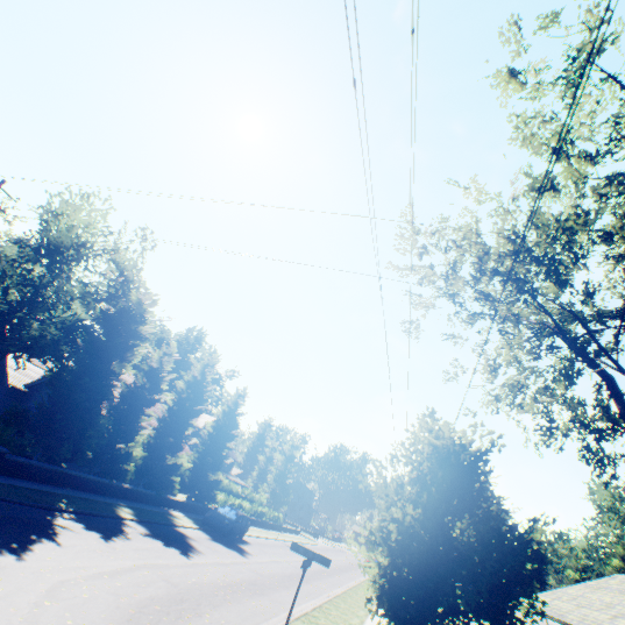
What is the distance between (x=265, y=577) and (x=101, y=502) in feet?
28.3

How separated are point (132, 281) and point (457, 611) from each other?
78.9ft

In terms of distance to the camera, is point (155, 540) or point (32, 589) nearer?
point (32, 589)

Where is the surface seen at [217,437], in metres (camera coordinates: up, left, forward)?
(-10.58, 8.02, 30.75)

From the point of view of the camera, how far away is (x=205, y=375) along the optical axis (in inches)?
1088

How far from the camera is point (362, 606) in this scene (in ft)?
63.4

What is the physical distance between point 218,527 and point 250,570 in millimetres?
7001

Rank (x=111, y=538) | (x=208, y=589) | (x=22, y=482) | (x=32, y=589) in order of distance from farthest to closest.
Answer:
(x=22, y=482) > (x=111, y=538) > (x=208, y=589) > (x=32, y=589)

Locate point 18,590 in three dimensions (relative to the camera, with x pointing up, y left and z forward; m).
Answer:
(-5.30, 5.59, 6.79)

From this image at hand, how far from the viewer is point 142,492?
72.4 ft

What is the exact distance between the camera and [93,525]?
1338cm

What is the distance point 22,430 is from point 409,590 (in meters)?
17.7

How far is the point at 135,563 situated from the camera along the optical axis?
1110cm

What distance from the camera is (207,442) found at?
1227 inches

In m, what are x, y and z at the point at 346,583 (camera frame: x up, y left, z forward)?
(-19.95, -2.47, 26.21)

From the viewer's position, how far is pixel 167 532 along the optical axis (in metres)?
17.5

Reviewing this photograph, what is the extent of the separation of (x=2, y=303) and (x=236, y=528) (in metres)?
19.4

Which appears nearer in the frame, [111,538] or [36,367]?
[111,538]

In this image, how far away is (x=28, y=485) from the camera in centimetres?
1455

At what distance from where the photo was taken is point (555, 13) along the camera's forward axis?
41.9 feet

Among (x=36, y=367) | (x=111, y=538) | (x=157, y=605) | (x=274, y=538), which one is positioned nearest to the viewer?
(x=157, y=605)

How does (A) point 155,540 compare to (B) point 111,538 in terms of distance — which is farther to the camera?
(A) point 155,540

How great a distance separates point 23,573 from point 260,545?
74.2 feet
